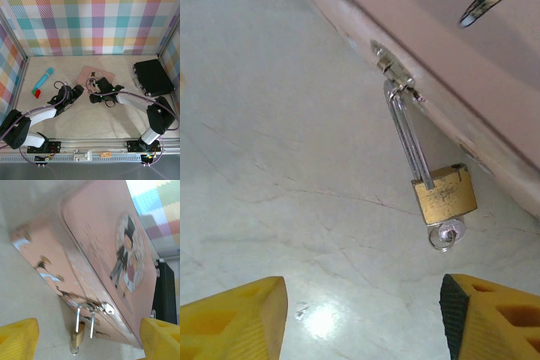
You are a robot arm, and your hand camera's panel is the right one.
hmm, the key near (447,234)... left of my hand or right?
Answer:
Looks like right.
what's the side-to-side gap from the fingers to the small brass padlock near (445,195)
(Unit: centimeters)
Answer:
That's 4.5 centimeters right.
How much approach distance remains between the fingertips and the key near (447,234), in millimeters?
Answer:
About 72 millimeters, forward only.
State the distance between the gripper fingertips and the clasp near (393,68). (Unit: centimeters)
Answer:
It measures 8.3 centimeters.
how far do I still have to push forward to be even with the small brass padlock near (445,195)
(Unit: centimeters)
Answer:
Roughly 7.2 centimeters.
